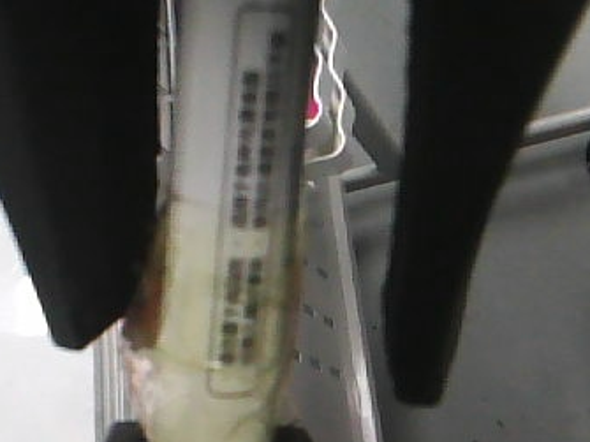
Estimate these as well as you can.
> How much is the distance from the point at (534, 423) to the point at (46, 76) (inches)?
43.9 inches
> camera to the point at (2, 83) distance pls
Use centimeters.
7.2 centimeters
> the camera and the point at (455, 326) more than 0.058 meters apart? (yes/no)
Yes
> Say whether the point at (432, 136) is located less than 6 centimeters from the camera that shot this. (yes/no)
No
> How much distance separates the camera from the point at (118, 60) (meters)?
0.082 meters
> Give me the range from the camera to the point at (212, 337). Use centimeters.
10.1 centimeters
